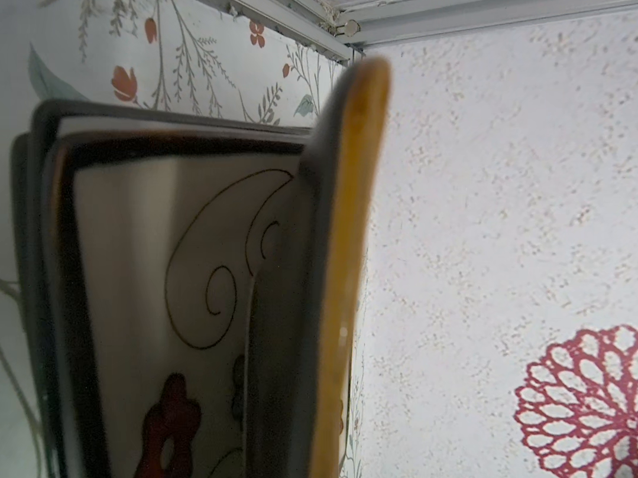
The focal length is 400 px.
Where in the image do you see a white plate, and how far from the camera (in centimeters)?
[151,320], 10.0 centimeters

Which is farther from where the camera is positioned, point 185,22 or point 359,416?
point 359,416

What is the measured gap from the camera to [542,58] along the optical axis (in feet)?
1.383

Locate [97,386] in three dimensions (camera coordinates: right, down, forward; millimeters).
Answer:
(-49, 31, 80)

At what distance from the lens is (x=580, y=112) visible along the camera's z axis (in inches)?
16.51

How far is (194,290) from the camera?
0.121 meters

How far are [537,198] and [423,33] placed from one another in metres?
0.196

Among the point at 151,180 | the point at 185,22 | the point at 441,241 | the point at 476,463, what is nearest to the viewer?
the point at 151,180

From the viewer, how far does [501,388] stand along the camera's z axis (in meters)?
0.494

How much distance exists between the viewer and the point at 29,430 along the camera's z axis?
0.355ft

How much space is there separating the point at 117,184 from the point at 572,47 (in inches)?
17.80

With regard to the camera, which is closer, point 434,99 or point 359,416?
point 434,99

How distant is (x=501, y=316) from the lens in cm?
47.9

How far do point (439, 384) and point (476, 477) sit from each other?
128 millimetres

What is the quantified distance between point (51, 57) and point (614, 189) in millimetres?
470

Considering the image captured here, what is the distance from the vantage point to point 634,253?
42.5cm

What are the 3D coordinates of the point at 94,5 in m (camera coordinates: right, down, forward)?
(-0.073, -0.070, 0.126)

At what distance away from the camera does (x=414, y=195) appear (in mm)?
486
